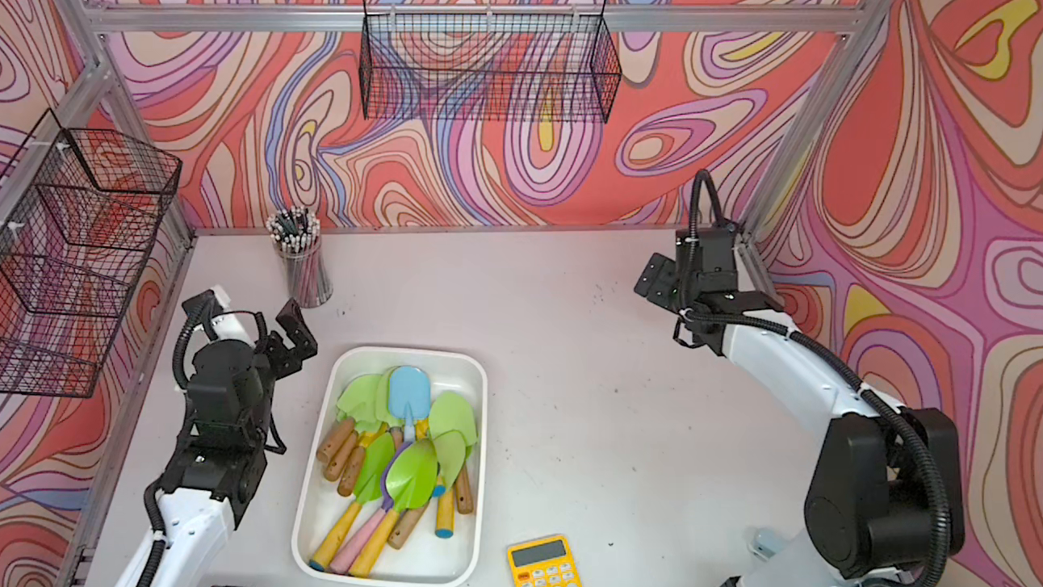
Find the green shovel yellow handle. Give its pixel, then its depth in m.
(410, 480), 0.850 m
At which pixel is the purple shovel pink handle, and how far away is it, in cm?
(345, 559), 80.0 cm
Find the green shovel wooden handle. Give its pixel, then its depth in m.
(364, 404), 0.947 m
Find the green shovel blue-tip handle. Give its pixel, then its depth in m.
(450, 454), 0.900 m
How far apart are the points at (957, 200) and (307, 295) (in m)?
0.967
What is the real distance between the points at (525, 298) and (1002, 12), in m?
0.741
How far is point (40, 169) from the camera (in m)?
0.771
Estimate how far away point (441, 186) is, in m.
1.190
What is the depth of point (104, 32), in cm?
91.3
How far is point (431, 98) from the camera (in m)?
1.038
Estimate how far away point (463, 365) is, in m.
0.953
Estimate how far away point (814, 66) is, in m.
0.992
